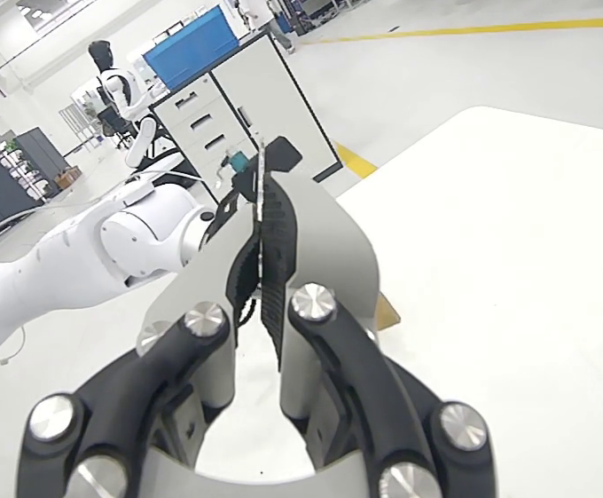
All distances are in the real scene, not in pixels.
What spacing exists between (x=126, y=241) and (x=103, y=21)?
728.9 centimetres

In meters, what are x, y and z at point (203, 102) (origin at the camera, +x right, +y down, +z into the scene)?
(-0.513, -0.806, 2.182)

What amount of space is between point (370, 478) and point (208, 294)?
0.052 meters

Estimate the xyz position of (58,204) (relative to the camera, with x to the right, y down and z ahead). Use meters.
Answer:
(-3.666, -0.668, 5.909)

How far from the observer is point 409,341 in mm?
434

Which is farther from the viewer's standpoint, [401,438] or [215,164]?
[215,164]

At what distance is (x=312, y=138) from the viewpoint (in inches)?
96.64

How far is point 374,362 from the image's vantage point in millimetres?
89

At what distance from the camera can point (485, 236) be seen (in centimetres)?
48.5

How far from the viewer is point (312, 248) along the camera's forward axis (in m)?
0.109

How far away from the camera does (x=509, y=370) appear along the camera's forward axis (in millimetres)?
366

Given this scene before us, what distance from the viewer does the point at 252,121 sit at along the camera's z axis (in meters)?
2.294

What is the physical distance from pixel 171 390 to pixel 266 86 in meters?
2.362

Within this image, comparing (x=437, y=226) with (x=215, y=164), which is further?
(x=215, y=164)

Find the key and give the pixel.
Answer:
(265,158)

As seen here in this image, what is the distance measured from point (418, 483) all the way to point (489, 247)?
43.9cm

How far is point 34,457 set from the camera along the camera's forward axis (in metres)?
0.070

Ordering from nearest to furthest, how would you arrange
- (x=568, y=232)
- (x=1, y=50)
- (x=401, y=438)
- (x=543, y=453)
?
(x=401, y=438)
(x=543, y=453)
(x=568, y=232)
(x=1, y=50)
